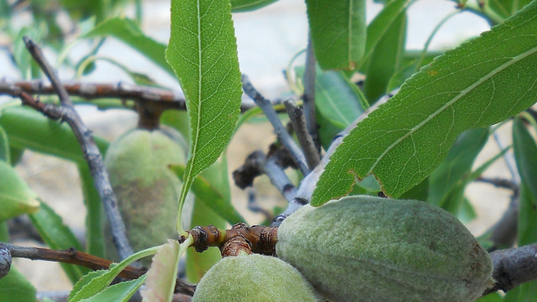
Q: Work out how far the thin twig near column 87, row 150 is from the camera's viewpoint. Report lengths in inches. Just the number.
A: 7.3
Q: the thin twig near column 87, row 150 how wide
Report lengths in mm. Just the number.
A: 3
